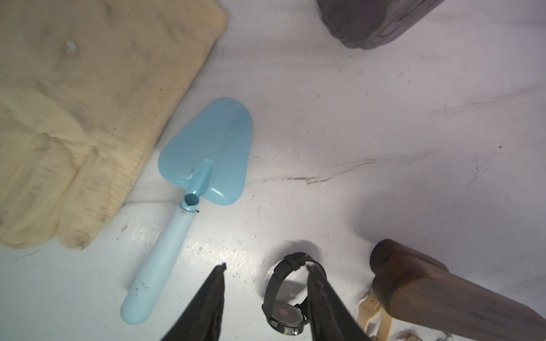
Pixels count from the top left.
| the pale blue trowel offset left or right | left 5.3 centimeters |
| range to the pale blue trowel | 15.7 centimeters |
